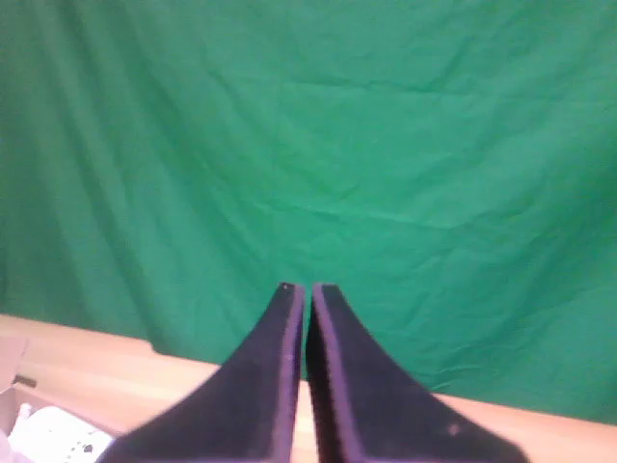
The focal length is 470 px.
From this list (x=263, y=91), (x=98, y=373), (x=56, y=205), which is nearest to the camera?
(x=98, y=373)

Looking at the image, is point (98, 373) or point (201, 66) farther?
point (201, 66)

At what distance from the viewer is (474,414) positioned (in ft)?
2.34

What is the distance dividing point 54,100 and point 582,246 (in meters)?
1.12

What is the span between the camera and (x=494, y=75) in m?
0.84

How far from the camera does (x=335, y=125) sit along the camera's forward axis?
931mm

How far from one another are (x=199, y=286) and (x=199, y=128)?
1.248 ft

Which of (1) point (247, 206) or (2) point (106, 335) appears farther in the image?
(1) point (247, 206)

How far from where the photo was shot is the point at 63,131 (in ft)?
3.53

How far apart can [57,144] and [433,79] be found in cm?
83.2

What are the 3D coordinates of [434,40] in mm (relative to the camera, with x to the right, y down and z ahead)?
(225, -305, 841)

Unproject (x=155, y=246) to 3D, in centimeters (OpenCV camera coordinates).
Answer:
(-35.6, 7.7, 112.4)

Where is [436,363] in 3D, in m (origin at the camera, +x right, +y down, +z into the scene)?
(0.283, 0.328, 1.044)

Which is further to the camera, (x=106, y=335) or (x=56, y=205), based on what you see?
(x=56, y=205)

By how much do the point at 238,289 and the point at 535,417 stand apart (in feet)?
2.15

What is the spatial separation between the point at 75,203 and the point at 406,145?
2.549ft

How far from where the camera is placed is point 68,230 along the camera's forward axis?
1.16 meters

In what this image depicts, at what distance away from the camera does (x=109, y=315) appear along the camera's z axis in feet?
4.01

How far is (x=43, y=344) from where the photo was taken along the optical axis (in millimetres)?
835

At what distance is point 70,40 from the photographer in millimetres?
1016

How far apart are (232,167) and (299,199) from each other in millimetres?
159

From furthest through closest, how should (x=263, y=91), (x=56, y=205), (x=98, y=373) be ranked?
(x=56, y=205) > (x=263, y=91) > (x=98, y=373)

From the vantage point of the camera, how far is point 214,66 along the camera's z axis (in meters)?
0.95
